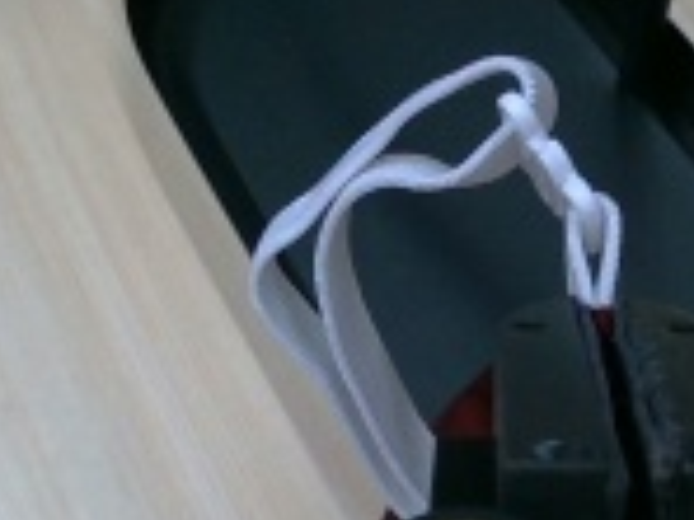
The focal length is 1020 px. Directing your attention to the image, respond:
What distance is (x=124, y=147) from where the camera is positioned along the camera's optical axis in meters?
0.361

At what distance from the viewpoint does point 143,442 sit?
1.022 feet

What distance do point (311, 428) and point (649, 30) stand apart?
0.164 meters

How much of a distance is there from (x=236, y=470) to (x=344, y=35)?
0.160 metres

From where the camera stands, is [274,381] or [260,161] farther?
[260,161]

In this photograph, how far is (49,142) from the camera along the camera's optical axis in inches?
14.37

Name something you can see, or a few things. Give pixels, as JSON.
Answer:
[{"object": "small white plastic clasp", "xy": [550, 166]}]

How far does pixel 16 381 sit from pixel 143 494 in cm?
5.5

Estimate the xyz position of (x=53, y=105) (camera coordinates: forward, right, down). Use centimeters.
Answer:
(37.2, -9.9, -5.3)

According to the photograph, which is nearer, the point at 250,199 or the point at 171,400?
the point at 171,400

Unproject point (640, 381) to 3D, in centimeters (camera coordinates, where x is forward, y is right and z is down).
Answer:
(8.8, 2.6, 1.1)

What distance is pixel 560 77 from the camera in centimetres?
35.3

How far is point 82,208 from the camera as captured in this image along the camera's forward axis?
1.152 feet

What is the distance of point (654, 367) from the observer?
0.088 meters

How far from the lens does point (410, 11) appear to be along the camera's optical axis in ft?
1.223

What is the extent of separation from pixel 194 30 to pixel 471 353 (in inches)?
6.25

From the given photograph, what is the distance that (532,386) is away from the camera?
8.7 cm
